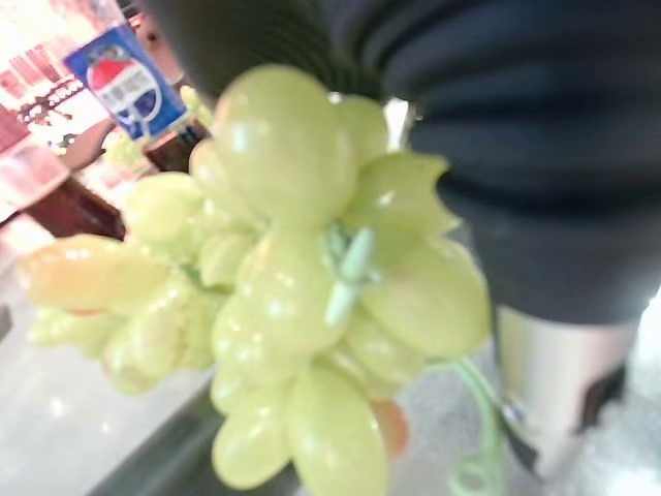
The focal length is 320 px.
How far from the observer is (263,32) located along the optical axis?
66 millimetres

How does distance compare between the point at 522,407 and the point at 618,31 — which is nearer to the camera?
the point at 618,31

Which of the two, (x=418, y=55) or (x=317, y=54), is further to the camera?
(x=317, y=54)

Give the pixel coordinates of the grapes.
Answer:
(298, 289)

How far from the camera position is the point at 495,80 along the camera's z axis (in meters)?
0.046

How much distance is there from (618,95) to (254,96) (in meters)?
0.065

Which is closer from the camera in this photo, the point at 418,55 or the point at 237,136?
the point at 418,55

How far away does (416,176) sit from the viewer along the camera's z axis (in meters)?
0.085

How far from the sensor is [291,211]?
82 millimetres

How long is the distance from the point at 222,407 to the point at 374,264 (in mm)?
69

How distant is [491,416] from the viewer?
9.4 centimetres

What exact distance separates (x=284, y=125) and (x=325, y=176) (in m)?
0.015

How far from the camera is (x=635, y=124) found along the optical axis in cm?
4.1

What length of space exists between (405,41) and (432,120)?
0.012 metres

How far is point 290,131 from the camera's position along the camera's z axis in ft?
0.243

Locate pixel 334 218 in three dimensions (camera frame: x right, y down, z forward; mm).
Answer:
(-1, -13, 86)

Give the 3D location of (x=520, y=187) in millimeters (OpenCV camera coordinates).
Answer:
(29, -13, 51)

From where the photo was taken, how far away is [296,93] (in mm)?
75
